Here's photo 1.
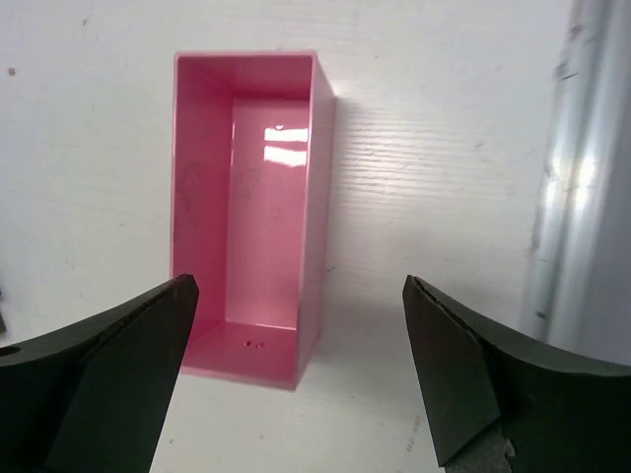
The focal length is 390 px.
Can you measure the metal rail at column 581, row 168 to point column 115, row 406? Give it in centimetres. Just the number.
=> 26.4
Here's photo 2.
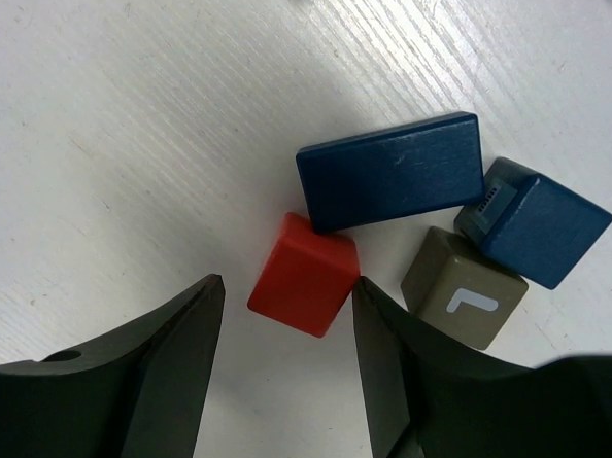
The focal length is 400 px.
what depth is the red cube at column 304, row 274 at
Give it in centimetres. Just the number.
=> 13.3
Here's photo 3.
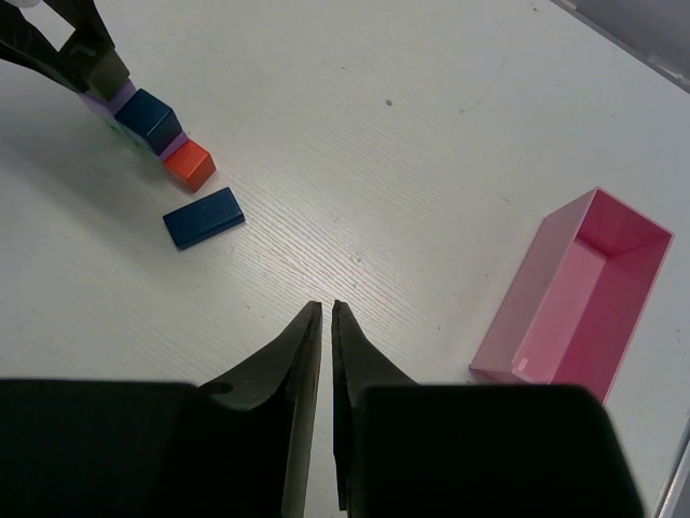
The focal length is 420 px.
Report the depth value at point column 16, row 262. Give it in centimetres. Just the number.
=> 33.6
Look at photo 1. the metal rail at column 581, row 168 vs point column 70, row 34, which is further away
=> point column 70, row 34
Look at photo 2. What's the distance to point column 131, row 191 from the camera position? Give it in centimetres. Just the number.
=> 15.7
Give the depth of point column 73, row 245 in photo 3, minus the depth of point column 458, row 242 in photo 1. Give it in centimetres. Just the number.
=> 9.9
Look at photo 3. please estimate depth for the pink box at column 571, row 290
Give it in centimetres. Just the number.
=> 38.8
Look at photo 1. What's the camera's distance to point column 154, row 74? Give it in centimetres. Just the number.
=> 27.2
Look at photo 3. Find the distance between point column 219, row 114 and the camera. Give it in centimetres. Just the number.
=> 38.3
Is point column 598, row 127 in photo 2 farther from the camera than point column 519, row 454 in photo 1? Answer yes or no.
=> yes
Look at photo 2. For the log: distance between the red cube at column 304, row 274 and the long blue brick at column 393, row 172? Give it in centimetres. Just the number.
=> 4.5
